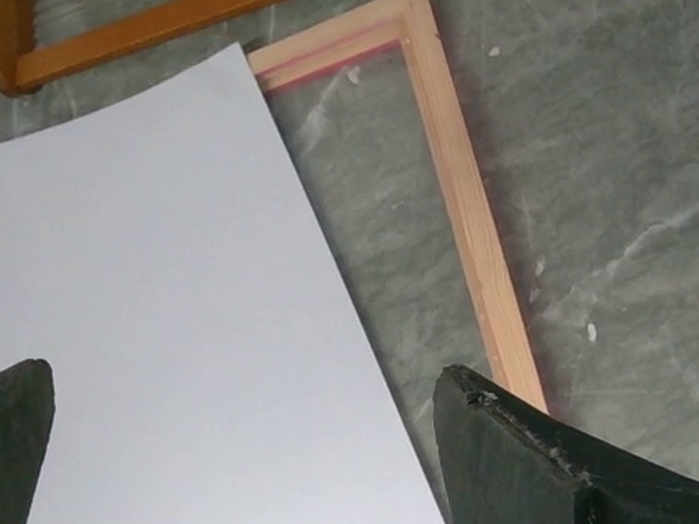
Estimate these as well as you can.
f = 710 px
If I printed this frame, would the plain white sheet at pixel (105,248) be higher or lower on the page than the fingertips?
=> The plain white sheet at pixel (105,248) is higher in the frame.
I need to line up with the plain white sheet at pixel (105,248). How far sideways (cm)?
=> My estimate is 9.0 cm to the left.
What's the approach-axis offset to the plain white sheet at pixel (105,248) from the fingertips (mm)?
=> 200 mm ahead.
